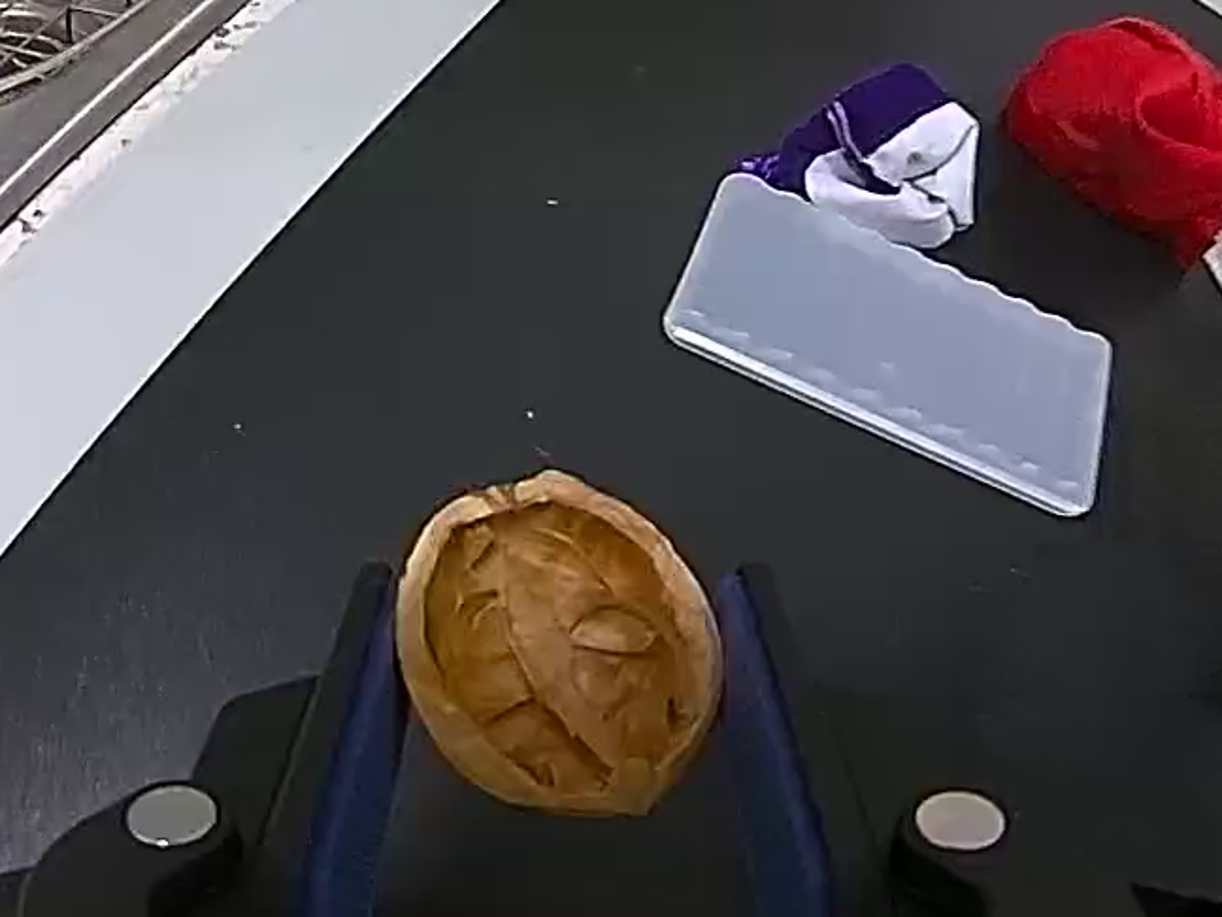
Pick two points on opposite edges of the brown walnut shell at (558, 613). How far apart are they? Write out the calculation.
True size ~ 3.6 cm
Edges: (558, 472), (558, 814)
Size in the image = 814 - 472 = 342 px
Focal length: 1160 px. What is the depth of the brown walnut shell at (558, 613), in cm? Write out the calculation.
Depth = focal length * true size / size in the image = 1160 * 3.6 / 342 = 12.2 cm
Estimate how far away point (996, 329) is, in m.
0.266
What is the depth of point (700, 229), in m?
0.277
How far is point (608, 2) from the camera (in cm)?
31.7
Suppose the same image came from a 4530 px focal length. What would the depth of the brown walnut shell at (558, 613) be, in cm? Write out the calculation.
Depth = focal length * true size / size in the image = 4530 * 3.6 / 342 = 47.7 cm
